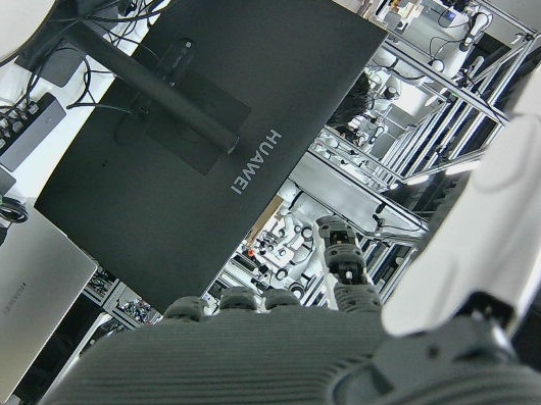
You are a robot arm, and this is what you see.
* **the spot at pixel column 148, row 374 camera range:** 8.2 cm
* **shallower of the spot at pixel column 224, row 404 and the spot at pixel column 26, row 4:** the spot at pixel column 224, row 404
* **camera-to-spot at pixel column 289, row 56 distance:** 70.9 cm
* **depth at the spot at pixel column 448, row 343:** 7.6 cm
